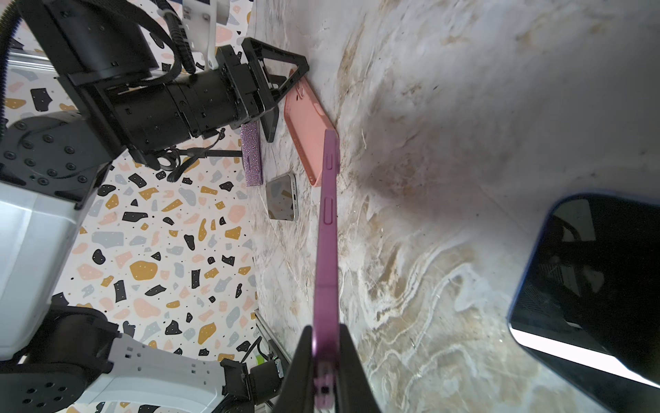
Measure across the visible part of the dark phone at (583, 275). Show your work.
True size ≈ 7.1 cm
Edges: (583, 193), (583, 392)
Apparent size = 392 − 193 = 199 px
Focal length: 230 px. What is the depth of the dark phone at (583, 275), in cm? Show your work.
Depth = focal length × true size / apparent size = 230 × 7.1 / 199 = 8.2 cm
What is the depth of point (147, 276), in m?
0.675
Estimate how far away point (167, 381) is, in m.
0.344
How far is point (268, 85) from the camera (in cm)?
24.7
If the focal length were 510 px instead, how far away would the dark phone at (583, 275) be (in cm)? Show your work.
Depth = focal length × true size / apparent size = 510 × 7.1 / 199 = 18.2 cm
